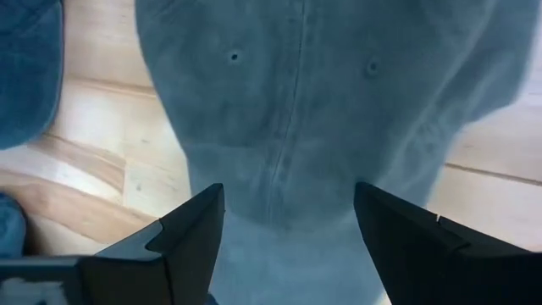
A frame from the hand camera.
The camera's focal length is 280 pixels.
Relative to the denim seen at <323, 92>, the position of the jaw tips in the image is lower.
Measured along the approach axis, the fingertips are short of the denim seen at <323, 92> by 3 cm.
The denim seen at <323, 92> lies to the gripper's right.
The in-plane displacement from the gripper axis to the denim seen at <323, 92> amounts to 1 cm to the right and 4 cm up.
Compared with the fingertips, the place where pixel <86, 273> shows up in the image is lower.
